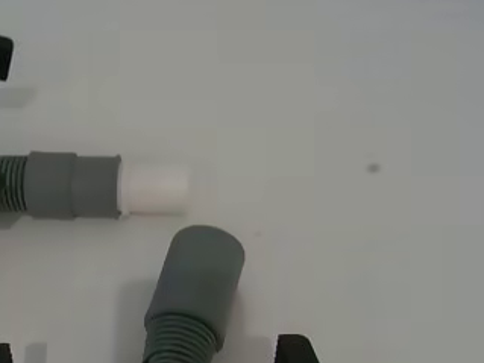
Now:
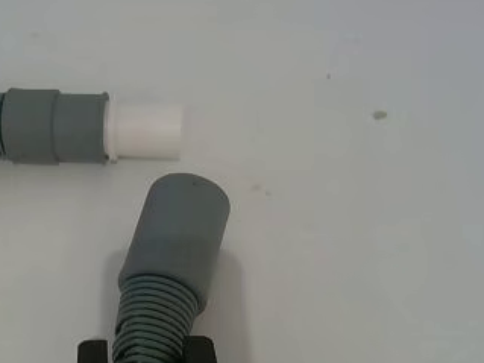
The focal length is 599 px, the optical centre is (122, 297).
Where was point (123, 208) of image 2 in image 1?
[135, 260]
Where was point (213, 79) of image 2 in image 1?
[218, 140]
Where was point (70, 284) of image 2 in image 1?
[85, 331]
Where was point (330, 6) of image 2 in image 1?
[326, 72]
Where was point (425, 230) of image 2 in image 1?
[415, 282]
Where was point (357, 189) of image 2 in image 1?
[351, 243]
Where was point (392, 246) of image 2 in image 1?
[384, 298]
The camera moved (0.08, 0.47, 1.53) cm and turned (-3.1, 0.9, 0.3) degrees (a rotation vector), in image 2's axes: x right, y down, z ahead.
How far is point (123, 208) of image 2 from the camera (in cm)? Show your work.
Match in image 1: (135, 260)
Lens distortion: small
With the camera's turn undone = (135, 260) rotated by (3.1, -0.9, -0.3) degrees = (125, 227)
Shift in y = 227 - 208 = 19 px
Pixels from centre = 227 - 297 = -70 px
Depth = (focal length · move down - pixels from centre · move ahead) / shift = (599 · 0.47 - (-70) · 1.53) / 19 = (281.53 - (-107.1)) / 19 = 388.63 / 19 = 20.5 cm
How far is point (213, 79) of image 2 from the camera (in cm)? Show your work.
Match in image 1: (218, 140)
Lens distortion: small
With the camera's turn undone = (218, 140) rotated by (3.1, -0.9, -0.3) degrees = (209, 105)
Shift in y = 105 - 79 = 26 px
Pixels from centre = 105 - 297 = -192 px
Depth = (focal length · move down - pixels from centre · move ahead) / shift = (599 · 0.47 - (-192) · 1.53) / 26 = (281.53 - (-293.76)) / 26 = 575.29 / 26 = 22.1 cm
